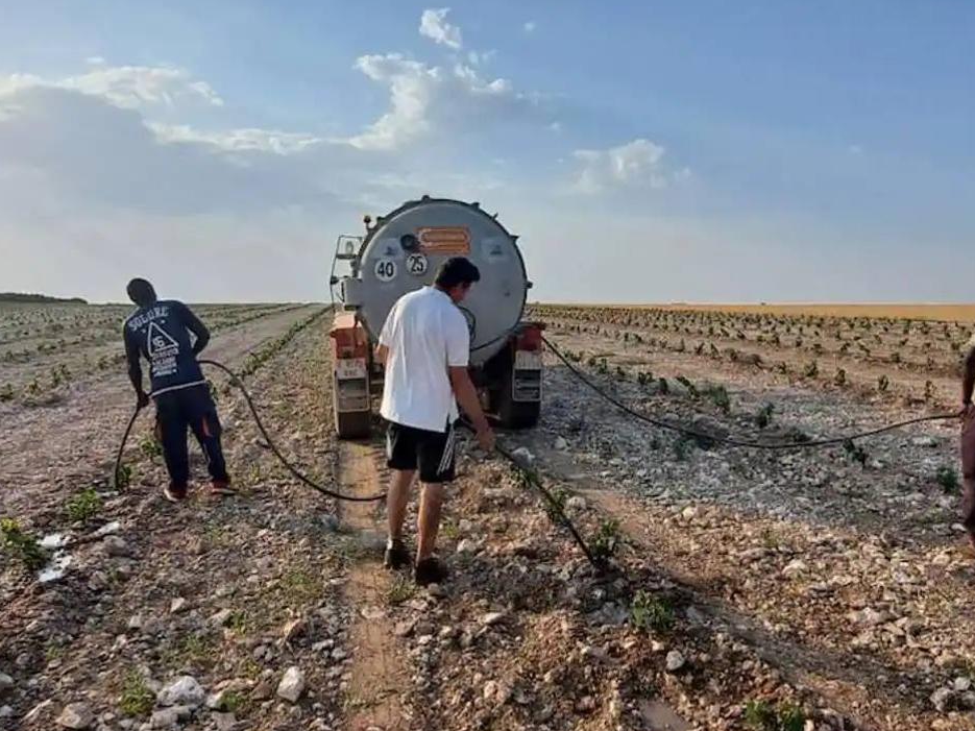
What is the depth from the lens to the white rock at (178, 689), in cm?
456.2
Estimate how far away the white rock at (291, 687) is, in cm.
459.8
